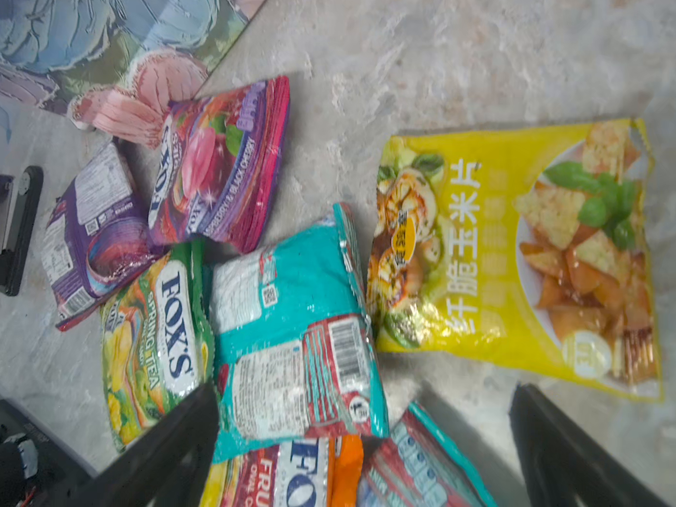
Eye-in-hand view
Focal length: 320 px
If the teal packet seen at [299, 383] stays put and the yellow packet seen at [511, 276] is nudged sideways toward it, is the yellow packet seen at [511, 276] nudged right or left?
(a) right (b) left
(b) left
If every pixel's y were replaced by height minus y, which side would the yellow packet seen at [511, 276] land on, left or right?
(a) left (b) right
(b) right
